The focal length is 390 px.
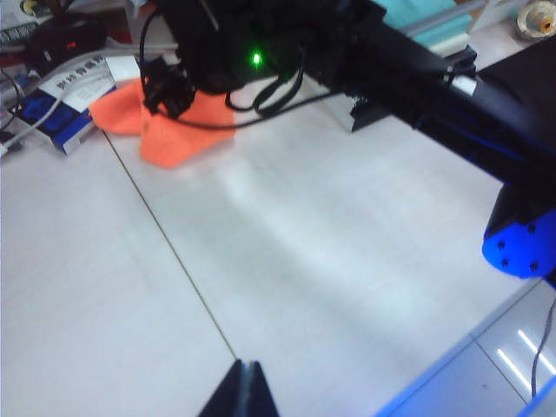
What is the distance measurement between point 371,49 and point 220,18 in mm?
131

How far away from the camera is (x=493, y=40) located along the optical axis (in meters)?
0.809

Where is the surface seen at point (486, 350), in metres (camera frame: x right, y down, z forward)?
(0.245, 0.173, 0.485)

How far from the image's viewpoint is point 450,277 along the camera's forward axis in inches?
20.75

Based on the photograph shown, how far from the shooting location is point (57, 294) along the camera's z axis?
441 mm

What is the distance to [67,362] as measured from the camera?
409 millimetres

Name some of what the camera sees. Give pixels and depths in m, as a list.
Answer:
- rag [174,135]: 0.541 m

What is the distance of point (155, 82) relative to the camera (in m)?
0.405

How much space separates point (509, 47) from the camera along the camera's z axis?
2.641 ft

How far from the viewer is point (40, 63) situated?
544 mm

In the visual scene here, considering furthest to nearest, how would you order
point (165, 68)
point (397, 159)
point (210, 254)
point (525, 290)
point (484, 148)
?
point (397, 159) → point (525, 290) → point (210, 254) → point (165, 68) → point (484, 148)

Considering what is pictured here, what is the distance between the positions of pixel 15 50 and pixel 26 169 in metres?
0.173

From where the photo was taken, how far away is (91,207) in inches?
19.57

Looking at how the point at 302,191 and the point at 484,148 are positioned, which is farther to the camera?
the point at 302,191

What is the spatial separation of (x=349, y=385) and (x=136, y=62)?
20.39 inches

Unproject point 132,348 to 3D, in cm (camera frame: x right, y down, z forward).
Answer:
(-16.4, 15.0, 42.5)

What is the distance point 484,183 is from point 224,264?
421mm

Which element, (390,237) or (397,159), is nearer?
(390,237)
